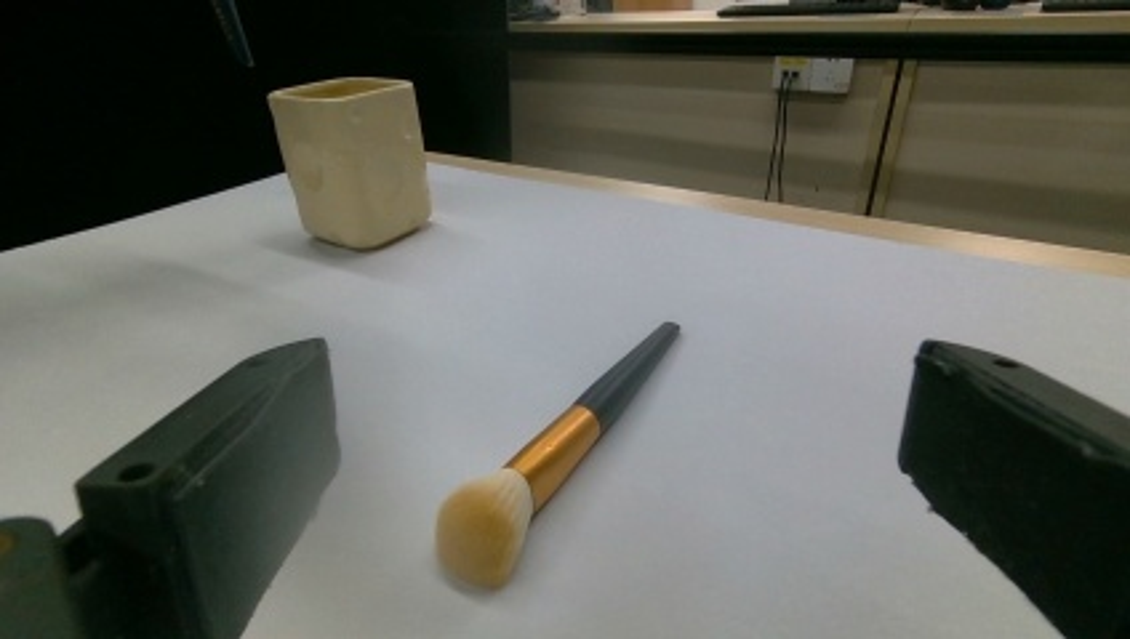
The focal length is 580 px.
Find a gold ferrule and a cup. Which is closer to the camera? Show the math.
Gold ferrule: pixel (550, 456), depth ≈ 20.9 cm
Cup: pixel (347, 121), depth ≈ 37.8 cm
Comparison: 20.9 < 37.8
Closer to the camera: gold ferrule
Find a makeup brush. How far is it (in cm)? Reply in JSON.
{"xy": [489, 512], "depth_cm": 18.0}
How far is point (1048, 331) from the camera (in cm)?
29.1
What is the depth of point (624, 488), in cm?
21.6
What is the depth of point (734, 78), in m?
1.395
